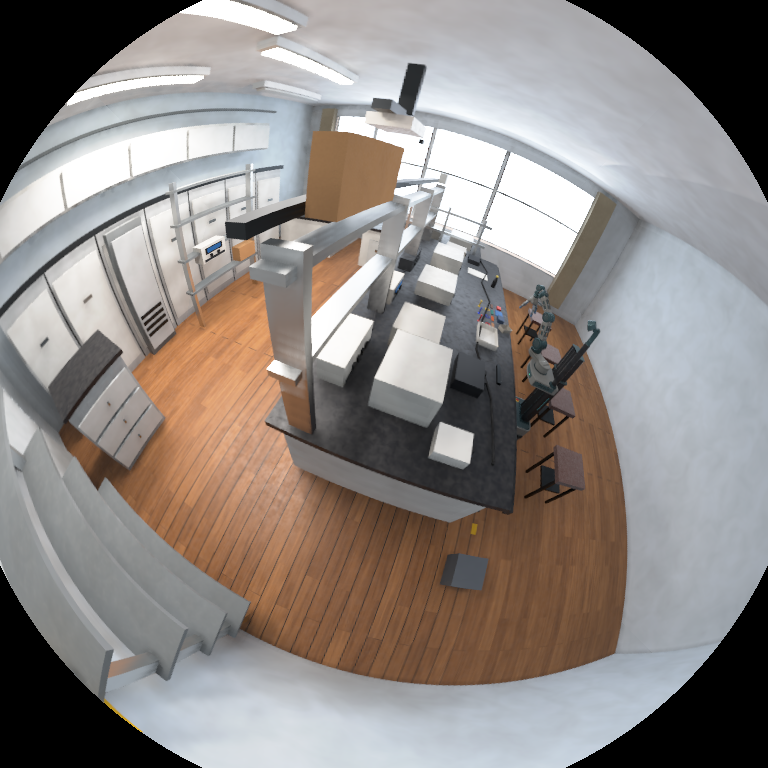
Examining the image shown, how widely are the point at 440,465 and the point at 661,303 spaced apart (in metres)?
4.74

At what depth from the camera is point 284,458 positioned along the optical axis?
6.696ft

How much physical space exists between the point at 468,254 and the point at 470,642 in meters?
5.01

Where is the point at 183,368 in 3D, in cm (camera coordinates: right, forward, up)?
(-234.9, 235.5, 18.2)

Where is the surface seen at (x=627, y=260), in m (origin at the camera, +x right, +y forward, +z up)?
(5.140, 3.181, 2.607)

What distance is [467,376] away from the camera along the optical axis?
170.7 cm

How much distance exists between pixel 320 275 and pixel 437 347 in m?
3.24

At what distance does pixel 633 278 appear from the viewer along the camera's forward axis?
3016mm

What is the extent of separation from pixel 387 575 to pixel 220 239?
12.844 feet

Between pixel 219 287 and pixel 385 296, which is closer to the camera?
pixel 385 296

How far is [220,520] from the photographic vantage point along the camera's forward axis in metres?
1.56

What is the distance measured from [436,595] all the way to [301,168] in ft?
24.89

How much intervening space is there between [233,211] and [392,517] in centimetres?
440.3

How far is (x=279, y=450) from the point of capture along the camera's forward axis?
2.08 metres

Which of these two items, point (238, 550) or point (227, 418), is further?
point (227, 418)

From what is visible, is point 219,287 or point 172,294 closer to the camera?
point 172,294

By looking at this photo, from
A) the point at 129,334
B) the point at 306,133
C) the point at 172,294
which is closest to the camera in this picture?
the point at 129,334

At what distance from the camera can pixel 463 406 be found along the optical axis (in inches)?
65.46

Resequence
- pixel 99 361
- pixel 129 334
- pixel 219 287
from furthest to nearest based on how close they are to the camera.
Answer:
pixel 219 287
pixel 129 334
pixel 99 361

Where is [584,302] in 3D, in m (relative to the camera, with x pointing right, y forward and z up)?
(4.830, 4.623, 1.964)

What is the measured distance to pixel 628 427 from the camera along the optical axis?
2697mm

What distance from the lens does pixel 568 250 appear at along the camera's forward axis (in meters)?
4.02

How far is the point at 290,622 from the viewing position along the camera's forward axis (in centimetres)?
119.8
